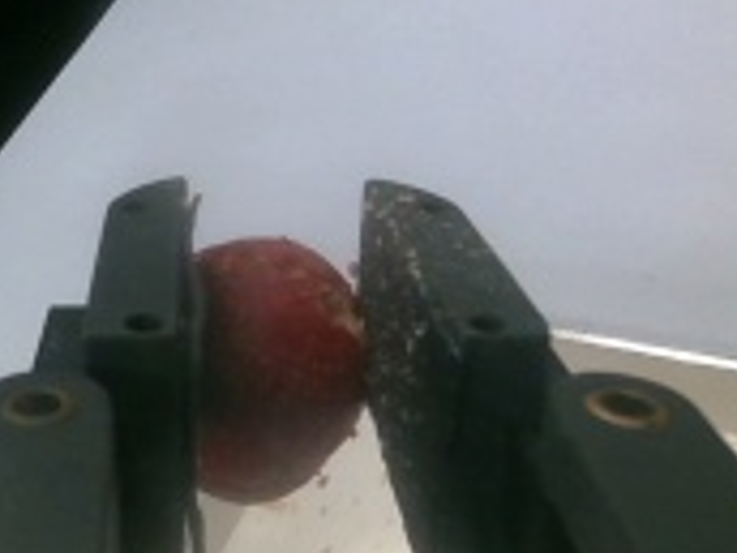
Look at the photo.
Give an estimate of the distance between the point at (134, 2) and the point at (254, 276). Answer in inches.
19.6 inches.
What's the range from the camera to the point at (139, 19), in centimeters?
53.3 centimeters.
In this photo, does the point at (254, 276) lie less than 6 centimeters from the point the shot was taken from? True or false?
False.
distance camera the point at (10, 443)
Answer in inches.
2.5 inches.
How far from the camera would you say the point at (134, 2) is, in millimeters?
552 millimeters.
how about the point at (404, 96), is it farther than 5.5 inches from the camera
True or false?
True.
